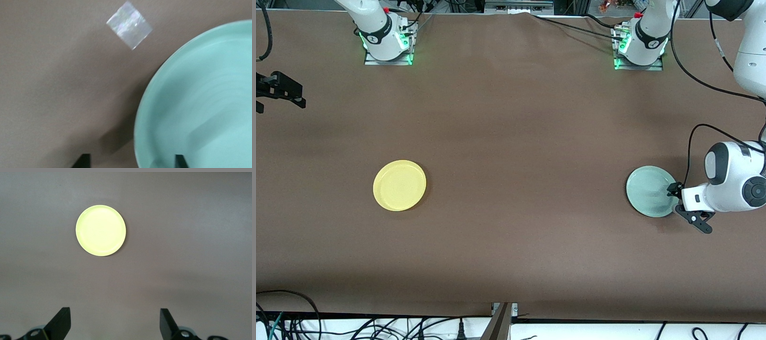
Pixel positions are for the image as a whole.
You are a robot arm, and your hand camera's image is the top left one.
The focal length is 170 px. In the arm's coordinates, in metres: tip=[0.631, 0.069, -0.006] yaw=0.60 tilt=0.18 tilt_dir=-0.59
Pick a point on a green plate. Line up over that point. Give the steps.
Green plate: at (213, 115)
Going straight down, the gripper lands at: (132, 159)
Error right in the image ≈ 0.077 m
Error up in the image ≈ 0.040 m
Image right, in the arm's axes = (cos(yaw), sin(yaw)) = (cos(0.60), sin(0.60)) = (0.825, 0.565)
Image up, in the arm's axes = (-sin(yaw), cos(yaw)) = (-0.565, 0.825)
Move = error right * image right + error up * image up = 0.077 * (0.825, 0.565) + 0.040 * (-0.565, 0.825) = (0.041, 0.077) m
Target = tip + move = (0.631, 0.069) + (0.041, 0.077) = (0.672, 0.146) m
Distance to move = sqrt(0.041^2 + 0.077^2) = 0.087 m
Lined up before moving (within 0.02 m)? 0.087 >= 0.02, so no
